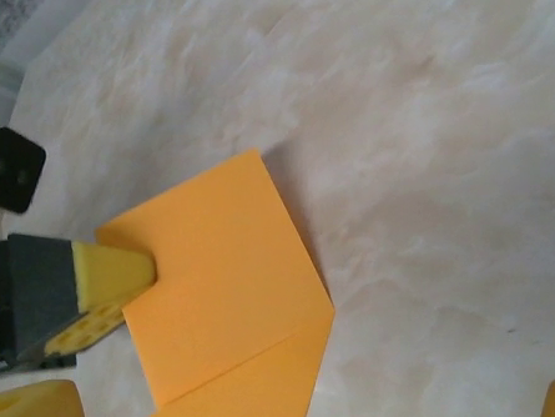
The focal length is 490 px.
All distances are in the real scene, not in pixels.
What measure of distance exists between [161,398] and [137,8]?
447 millimetres

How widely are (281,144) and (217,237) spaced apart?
0.072 metres

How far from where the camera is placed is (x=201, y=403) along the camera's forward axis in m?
0.225

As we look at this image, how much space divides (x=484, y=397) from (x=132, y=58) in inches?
18.10

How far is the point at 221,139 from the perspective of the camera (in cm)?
33.4

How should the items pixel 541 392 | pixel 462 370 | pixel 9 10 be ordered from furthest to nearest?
pixel 9 10 > pixel 462 370 > pixel 541 392

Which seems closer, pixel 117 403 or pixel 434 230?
pixel 434 230

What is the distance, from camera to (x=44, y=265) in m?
0.234

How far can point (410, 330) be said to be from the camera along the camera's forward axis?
18.8 cm

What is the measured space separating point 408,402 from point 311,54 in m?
0.201

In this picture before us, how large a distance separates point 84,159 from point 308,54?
0.306m

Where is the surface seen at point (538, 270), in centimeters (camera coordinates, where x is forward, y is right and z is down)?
(16.1, 8.9, 2.1)

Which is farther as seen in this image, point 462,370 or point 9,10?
point 9,10

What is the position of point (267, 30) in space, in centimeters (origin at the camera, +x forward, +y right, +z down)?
(33.7, -0.6, -12.1)

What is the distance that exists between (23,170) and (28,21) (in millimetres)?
599

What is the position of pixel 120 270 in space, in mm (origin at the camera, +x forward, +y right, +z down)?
(239, -75, 30)

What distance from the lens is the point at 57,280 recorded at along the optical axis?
0.758ft

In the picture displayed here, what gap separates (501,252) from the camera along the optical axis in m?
0.171

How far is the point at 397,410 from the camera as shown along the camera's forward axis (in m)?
0.181

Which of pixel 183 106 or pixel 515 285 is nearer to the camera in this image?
pixel 515 285

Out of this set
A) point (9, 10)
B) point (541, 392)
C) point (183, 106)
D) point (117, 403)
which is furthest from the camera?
point (9, 10)

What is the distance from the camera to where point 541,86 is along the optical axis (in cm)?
18.1

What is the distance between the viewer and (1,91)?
88.5 centimetres
